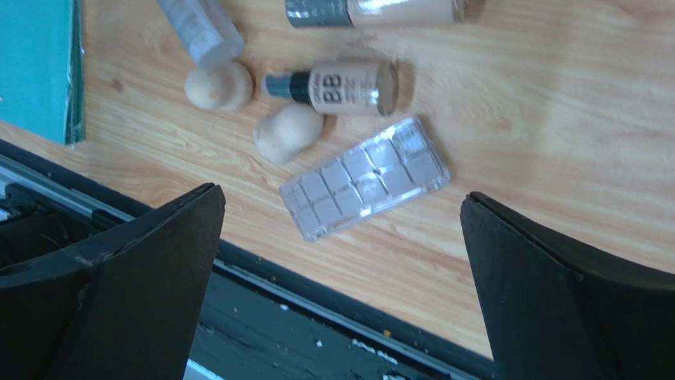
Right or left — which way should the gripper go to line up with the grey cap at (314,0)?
Left
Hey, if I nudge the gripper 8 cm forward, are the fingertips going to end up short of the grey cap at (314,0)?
Yes
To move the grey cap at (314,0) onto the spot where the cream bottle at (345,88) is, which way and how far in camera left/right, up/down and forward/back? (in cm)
2.0 cm to the right, then 5.7 cm down, then 0.2 cm back
